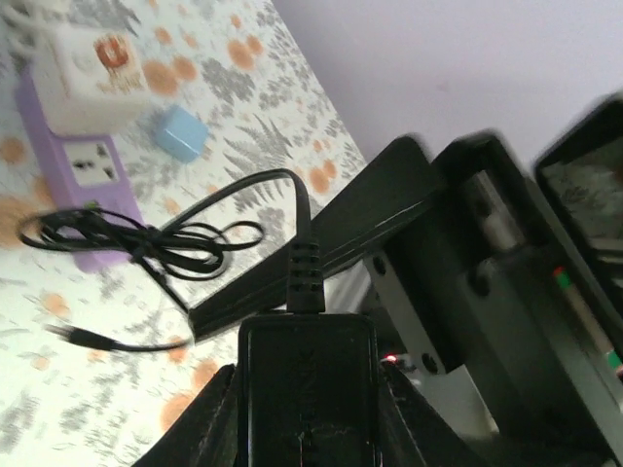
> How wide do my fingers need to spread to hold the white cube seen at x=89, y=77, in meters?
0.076m
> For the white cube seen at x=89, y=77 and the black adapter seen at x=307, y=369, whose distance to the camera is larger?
the white cube
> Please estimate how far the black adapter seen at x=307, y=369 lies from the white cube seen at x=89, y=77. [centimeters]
27.2cm
